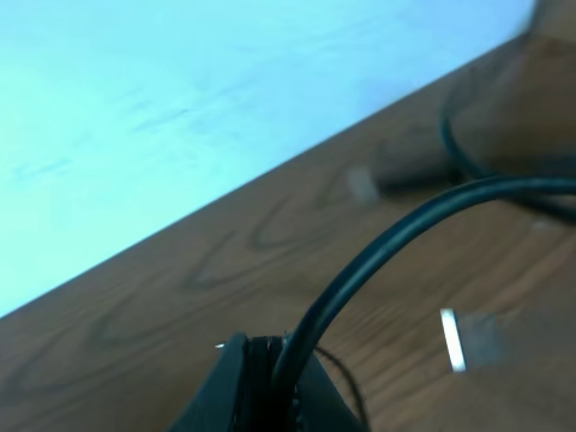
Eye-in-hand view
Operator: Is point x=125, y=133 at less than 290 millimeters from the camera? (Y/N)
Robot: N
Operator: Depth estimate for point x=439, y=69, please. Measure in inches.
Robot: About 28.9 inches from the camera.
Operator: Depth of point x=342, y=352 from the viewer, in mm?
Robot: Its depth is about 367 millimeters.
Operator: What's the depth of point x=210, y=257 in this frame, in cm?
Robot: 46.2 centimeters from the camera.
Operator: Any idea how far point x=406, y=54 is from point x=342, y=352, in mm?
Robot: 504 millimeters or so.
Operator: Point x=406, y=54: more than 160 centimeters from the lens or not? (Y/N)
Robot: N
